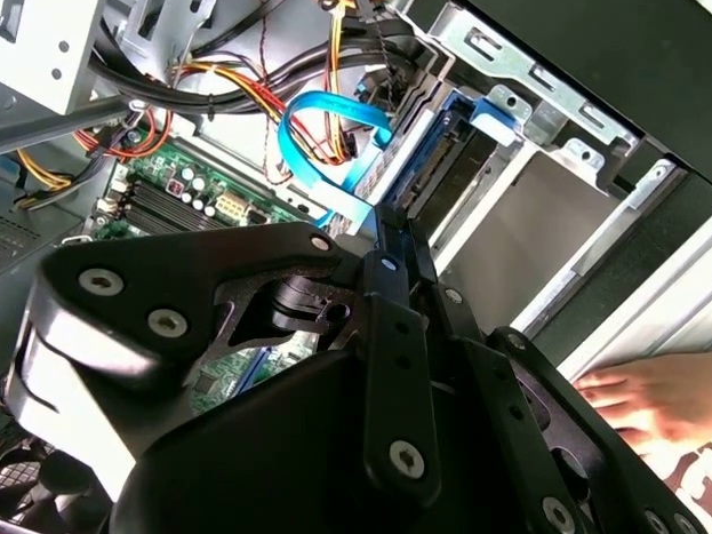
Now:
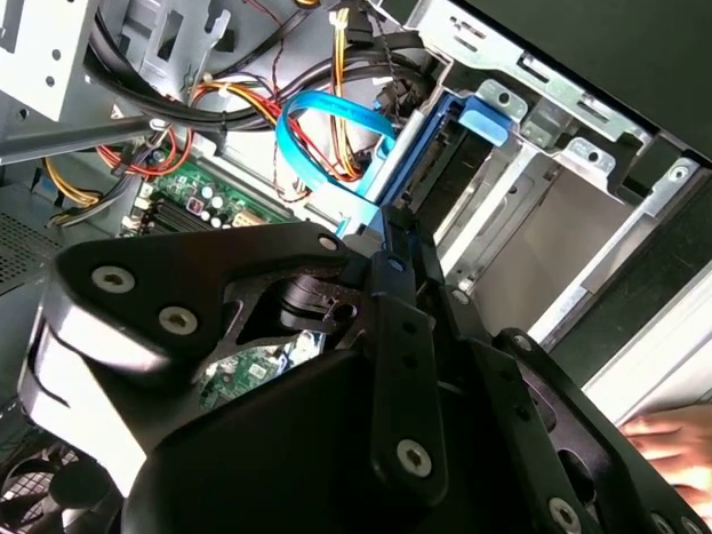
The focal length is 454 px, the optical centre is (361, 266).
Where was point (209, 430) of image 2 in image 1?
on the gripper
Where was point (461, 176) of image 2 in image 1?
[466, 170]
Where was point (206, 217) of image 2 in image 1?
[187, 199]
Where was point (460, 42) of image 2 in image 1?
[478, 52]
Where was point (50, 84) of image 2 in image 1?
[57, 76]
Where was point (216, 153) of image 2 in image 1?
[195, 133]
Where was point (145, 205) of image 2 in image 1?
[122, 187]
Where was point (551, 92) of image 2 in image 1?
[557, 99]
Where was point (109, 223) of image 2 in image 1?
[78, 205]
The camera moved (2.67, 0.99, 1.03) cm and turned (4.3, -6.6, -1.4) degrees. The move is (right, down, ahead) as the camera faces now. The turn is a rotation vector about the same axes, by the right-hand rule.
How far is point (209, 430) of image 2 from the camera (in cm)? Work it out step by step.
In image 1: it moves with the camera, so can't triangulate
Depth ≈ 6.4 cm
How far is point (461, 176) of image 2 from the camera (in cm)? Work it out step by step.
In image 1: (466, 170)
Lens distortion: small
Corrected for the turn = (466, 170) rotated by (-4.3, 6.6, 1.4) degrees = (523, 206)
Parallax in x = 523 - 461 = 62 px
Pixels from centre = 523 - 361 = 162 px
Depth = (focal length * move right - pixels from centre * move ahead) / parallax = (454 * 2.67 - 162 * 1.03) / 62 = (1212.18 - 166.86) / 62 = 1045.32 / 62 = 16.9 cm
